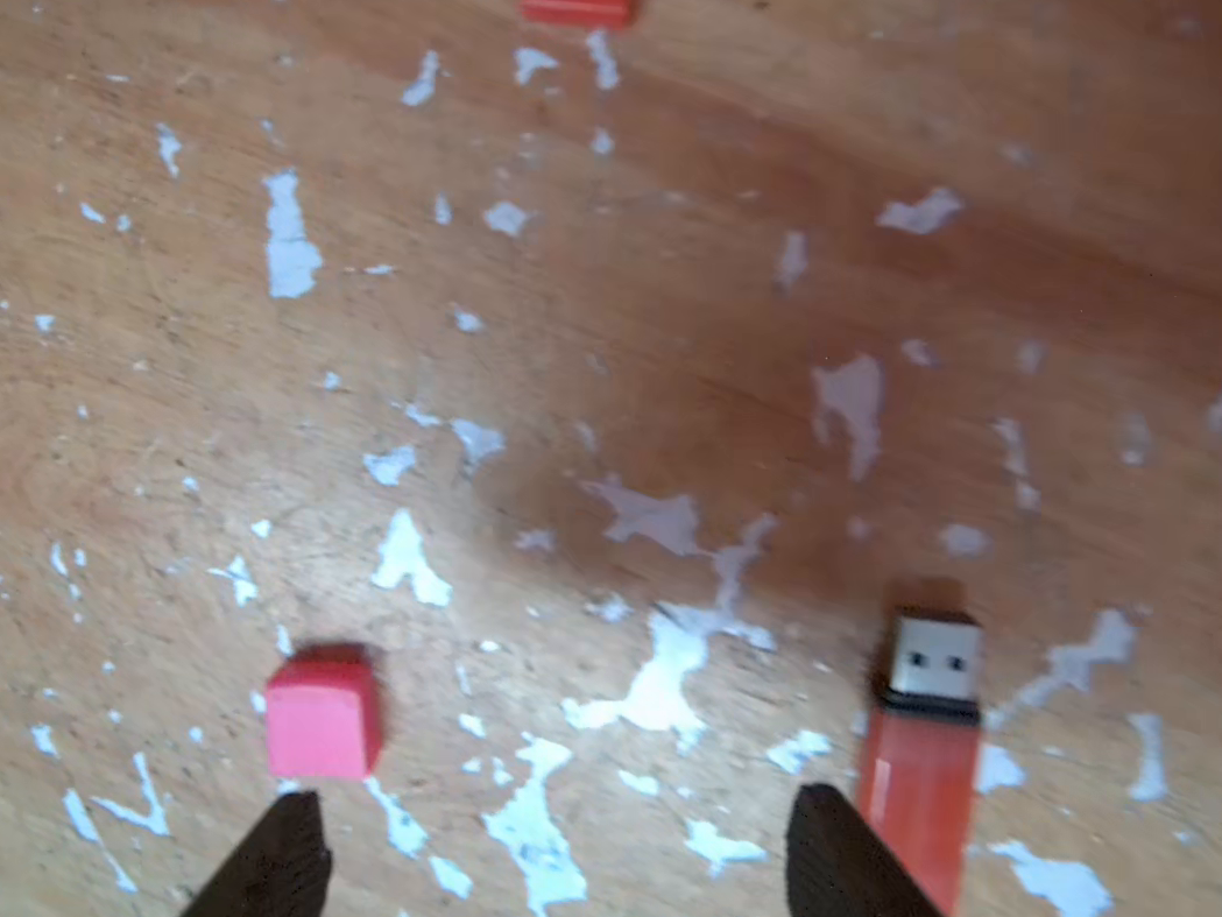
Operator: Would a robot that believes the orange drive is further right than the pink cap at (320, 711) in this view be mistaken?
Robot: no
Operator: Which way, left or right in the image, would the pink cap at (320, 711) be shoved if the orange drive were pushed straight into it?
Robot: left
